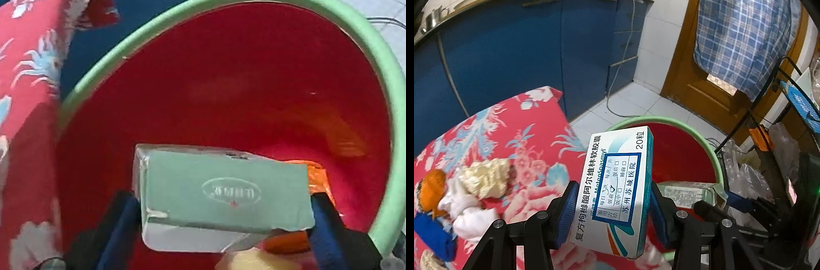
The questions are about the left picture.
To grasp the green box located at <223, 196>, what opening width is needed? Measure in inches. Number only. -> 1.4
Need the closer of the green box located at <223, 196> and the red bin located at <394, 96> to the camera. -> green box
